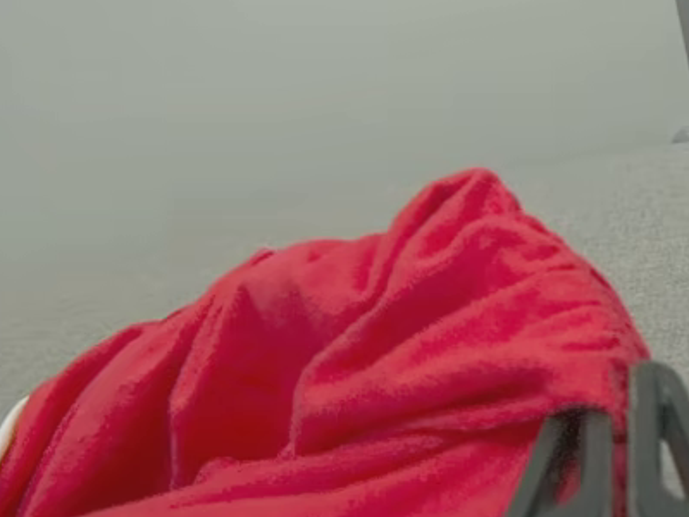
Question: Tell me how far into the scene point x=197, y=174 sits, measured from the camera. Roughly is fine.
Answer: I'd say 0.80 meters.

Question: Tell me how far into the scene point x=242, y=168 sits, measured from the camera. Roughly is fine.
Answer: I'd say 0.78 meters.

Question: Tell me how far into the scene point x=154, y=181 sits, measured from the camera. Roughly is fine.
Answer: I'd say 0.82 meters.

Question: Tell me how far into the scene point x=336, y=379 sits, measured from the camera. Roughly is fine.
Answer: I'd say 0.12 meters.

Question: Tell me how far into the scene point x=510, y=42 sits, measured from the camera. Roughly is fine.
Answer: I'd say 0.63 meters.

